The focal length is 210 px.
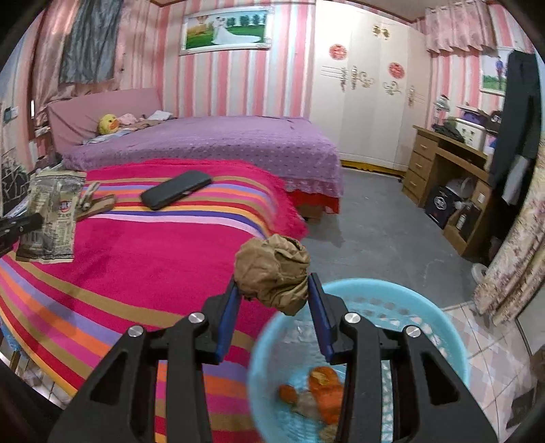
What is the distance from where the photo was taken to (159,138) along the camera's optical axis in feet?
3.730

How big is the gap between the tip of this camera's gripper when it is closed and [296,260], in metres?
0.031

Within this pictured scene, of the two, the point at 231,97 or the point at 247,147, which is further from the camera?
the point at 231,97

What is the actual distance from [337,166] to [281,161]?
284 millimetres

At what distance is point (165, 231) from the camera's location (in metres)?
0.292

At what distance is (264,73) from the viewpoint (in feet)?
7.616

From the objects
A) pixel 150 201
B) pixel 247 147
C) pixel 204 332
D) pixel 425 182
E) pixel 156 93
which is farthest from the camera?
pixel 156 93

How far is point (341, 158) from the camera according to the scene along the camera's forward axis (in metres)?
2.330

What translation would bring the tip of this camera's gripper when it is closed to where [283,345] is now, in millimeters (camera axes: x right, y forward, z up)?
(11, 78, -99)

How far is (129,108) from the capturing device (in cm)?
184.4

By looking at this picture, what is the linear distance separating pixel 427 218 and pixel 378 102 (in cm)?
144.8

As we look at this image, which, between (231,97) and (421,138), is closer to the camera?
(421,138)

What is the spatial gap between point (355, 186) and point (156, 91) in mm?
3120

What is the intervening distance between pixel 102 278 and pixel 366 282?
0.342 m

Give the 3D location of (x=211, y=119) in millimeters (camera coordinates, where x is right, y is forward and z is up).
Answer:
(-656, 1955, 1098)

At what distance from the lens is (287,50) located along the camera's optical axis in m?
2.119

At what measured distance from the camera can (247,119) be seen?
80.06 inches

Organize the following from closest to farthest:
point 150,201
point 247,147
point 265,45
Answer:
1. point 150,201
2. point 247,147
3. point 265,45

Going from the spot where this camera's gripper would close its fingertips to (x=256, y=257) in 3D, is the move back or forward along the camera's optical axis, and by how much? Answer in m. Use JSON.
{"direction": "back", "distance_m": 0.026}

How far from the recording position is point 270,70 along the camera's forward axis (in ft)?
7.541

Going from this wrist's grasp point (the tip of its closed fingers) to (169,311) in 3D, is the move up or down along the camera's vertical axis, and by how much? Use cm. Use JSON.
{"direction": "down", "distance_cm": 5.3}

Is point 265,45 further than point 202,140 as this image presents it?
Yes

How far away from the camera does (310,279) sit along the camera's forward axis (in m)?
0.108

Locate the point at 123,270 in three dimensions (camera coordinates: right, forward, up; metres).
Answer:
(-0.195, 0.217, -0.061)

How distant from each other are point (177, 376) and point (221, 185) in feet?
1.345

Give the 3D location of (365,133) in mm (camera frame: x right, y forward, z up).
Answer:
(1091, 2145, 1072)

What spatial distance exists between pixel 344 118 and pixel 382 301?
235.0 centimetres
